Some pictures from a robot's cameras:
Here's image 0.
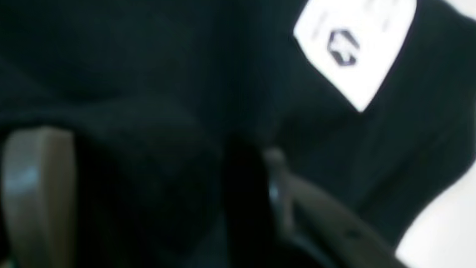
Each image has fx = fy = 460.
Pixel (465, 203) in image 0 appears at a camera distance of 0.19 meters.
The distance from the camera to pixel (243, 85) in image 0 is 0.14 meters.
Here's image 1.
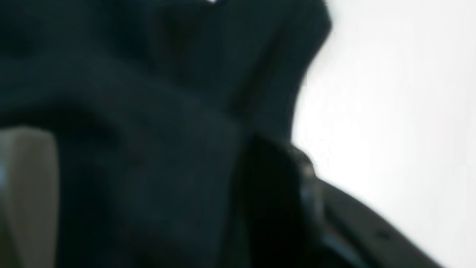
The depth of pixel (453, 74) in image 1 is 0.26 meters.
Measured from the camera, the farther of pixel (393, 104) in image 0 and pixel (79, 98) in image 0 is pixel (393, 104) in image 0.
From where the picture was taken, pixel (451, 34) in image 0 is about 0.18 meters away.
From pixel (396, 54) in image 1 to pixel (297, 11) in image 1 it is 0.06 meters.
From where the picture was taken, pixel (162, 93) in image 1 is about 0.20 meters away.
